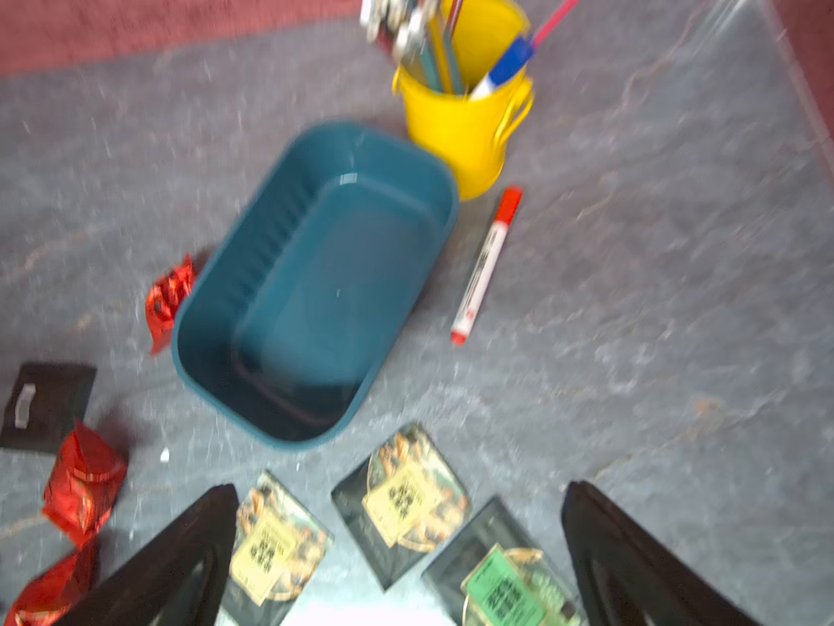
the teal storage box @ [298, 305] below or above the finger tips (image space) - Above.
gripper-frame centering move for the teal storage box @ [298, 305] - 9 centimeters left / 6 centimeters down.
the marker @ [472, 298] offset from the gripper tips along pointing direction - 21 centimeters.
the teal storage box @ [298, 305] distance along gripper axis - 24 centimeters.
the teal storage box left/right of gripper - Left.
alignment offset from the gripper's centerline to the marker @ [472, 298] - 6 centimeters right / 4 centimeters down.
